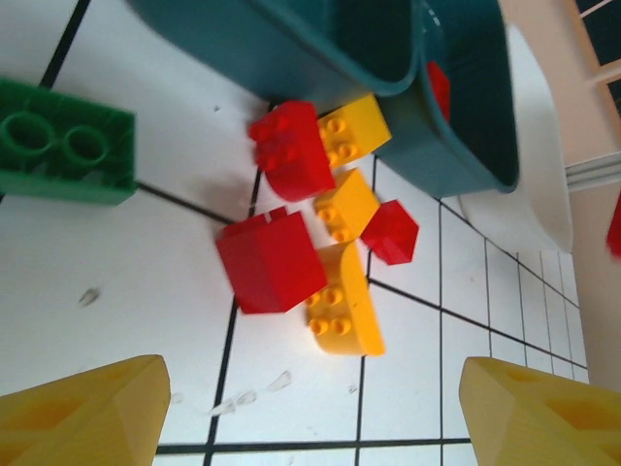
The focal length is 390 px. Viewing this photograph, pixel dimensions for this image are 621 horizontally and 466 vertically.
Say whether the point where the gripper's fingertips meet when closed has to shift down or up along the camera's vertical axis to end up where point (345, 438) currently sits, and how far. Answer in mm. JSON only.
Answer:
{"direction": "down", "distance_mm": 82}

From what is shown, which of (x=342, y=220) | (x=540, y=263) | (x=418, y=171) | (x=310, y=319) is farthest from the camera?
(x=540, y=263)

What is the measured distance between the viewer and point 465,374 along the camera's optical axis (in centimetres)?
9.1

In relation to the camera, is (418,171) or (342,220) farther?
(418,171)

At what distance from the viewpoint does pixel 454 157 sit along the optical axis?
0.258 m

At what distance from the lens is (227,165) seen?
0.194 meters

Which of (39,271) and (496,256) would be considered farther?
(496,256)

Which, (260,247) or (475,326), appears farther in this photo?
(475,326)

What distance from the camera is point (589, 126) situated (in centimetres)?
66.7

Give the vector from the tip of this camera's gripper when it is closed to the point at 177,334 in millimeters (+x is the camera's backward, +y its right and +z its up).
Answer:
(-67, -57, -7)

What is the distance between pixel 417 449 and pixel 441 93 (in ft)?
0.933

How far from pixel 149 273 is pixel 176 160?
0.173ft

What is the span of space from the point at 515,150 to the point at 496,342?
0.628ft

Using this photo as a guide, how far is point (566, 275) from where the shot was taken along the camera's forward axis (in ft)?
2.117

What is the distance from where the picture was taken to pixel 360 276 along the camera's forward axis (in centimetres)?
20.4

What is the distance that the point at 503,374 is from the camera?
0.260 feet

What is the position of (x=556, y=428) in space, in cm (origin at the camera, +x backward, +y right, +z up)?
(-6.0, 3.9, -3.1)

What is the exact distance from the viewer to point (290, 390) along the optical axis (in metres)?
0.197

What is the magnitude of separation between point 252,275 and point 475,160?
178mm

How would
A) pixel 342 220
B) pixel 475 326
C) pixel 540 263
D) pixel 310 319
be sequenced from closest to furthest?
pixel 310 319, pixel 342 220, pixel 475 326, pixel 540 263

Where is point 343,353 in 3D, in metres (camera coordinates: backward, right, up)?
(-0.211, 0.019, -0.065)

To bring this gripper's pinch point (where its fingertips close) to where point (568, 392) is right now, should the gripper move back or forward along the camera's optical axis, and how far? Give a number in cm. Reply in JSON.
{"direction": "back", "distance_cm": 2.2}

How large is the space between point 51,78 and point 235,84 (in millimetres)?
88

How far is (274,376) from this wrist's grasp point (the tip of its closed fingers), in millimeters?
106

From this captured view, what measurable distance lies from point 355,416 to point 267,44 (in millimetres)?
205

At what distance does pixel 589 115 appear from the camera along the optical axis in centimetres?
64.3

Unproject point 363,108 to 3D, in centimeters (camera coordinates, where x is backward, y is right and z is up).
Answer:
(-23.4, 3.3, 7.8)
